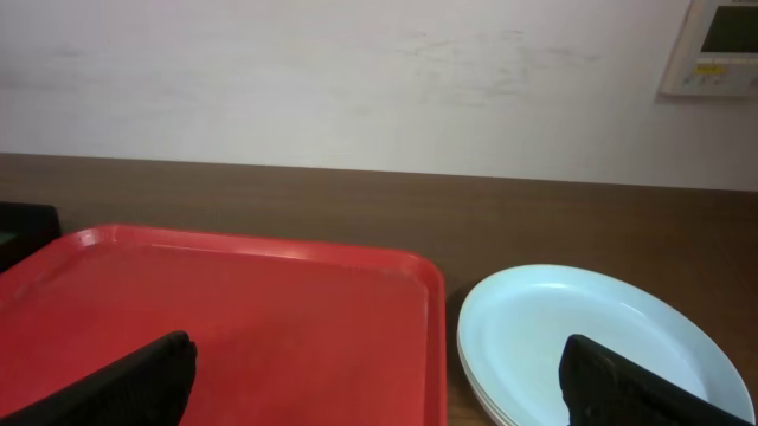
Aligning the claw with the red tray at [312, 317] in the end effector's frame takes 5.7 cm left and 15.2 cm down.
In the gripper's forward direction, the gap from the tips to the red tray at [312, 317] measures 19.4 cm.
